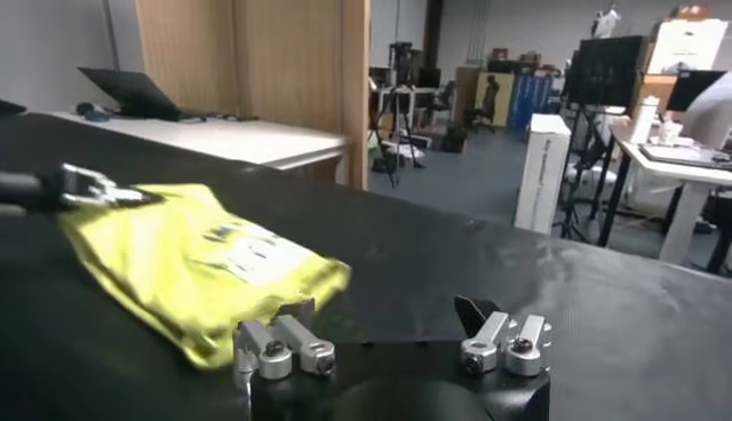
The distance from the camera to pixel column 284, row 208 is 27.2 inches.
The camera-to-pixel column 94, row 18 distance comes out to 108.8 inches.
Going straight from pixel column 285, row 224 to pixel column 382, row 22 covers 250.2 inches.
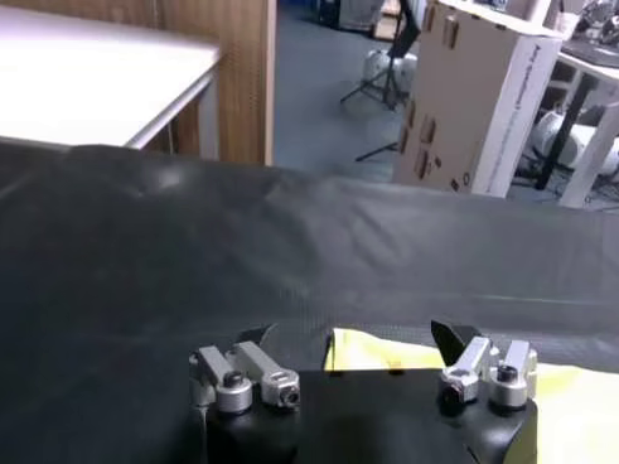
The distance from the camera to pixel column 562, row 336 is 10.6 inches.
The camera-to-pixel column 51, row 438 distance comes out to 7.6 inches.
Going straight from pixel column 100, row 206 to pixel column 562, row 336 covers 14.2 inches.
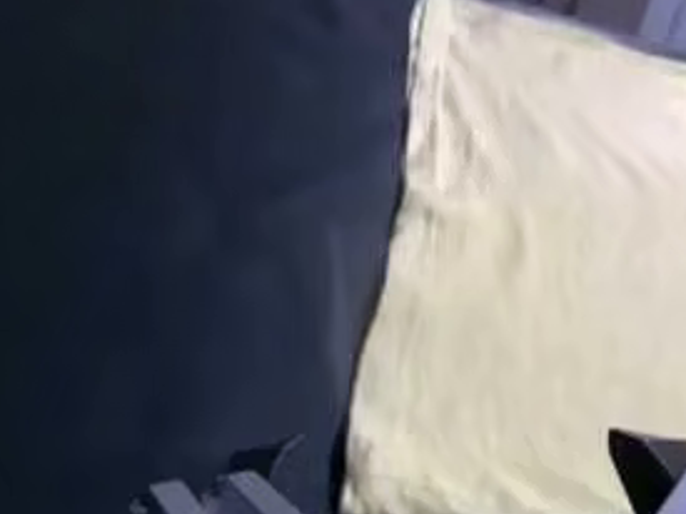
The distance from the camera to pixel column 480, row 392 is 11.5 inches.
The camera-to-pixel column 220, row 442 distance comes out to 10.4 inches.
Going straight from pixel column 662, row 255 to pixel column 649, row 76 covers 9.0 inches.
